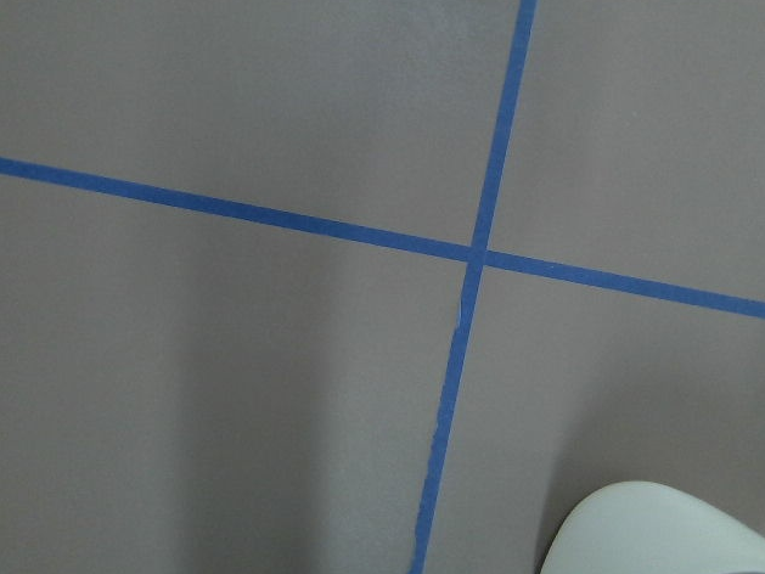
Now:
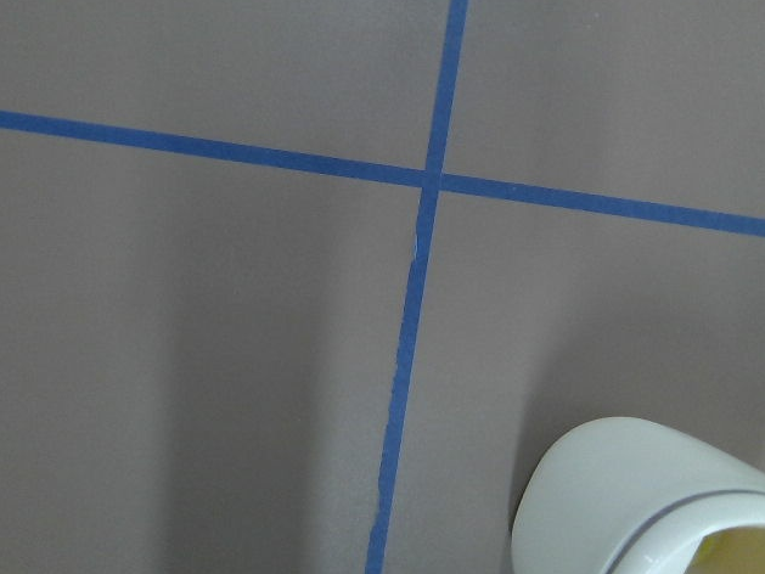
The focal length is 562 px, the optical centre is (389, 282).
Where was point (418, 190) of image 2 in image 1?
[464, 264]
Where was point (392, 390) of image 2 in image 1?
[431, 447]
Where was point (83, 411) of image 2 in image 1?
[143, 454]
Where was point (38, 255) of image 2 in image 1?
[108, 309]
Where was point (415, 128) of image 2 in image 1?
[464, 207]
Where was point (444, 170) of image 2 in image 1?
[489, 247]
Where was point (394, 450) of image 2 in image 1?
[431, 502]
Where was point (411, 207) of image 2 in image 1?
[456, 280]
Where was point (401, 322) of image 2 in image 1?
[443, 385]
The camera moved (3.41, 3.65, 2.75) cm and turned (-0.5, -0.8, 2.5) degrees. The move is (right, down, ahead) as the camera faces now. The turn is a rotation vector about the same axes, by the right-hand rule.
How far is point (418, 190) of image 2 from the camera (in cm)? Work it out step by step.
Match in image 1: (464, 264)
Lens distortion: small
Corrected for the turn = (464, 264) rotated by (0.5, 0.8, -2.5) degrees = (471, 256)
Disparity in y = 256 - 190 = 66 px
Pixels from centre = 256 - 282 = -26 px
Depth = (focal length × move down - pixels from centre × move ahead) / disparity = (562 × 3.65 - (-26) × 2.75) / 66 = (2051.3 - (-71.5)) / 66 = 2122.8 / 66 = 32.2 cm
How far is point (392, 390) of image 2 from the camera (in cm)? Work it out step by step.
Match in image 1: (431, 447)
Lens distortion: small
Corrected for the turn = (431, 447) rotated by (0.5, 0.8, -2.5) degrees = (446, 440)
Disparity in x = 446 - 392 = 54 px
Pixels from centre = 446 - 389 = 57 px
Depth = (focal length × move right - pixels from centre × move ahead) / disparity = (562 × 3.41 - 57 × 2.75) / 54 = (1916.42 - 156.75) / 54 = 1759.67 / 54 = 32.6 cm
